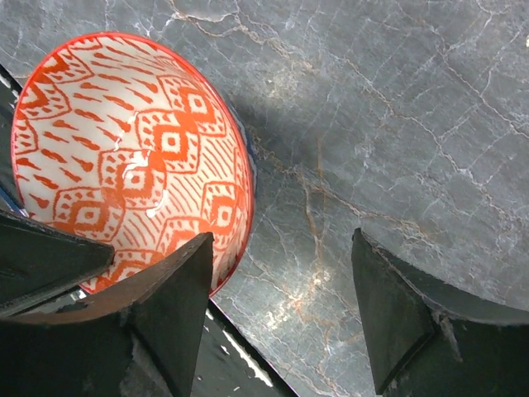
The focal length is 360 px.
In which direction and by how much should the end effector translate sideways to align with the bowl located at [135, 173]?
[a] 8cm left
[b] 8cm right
[a]

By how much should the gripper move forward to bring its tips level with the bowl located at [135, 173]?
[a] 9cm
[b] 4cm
[b]

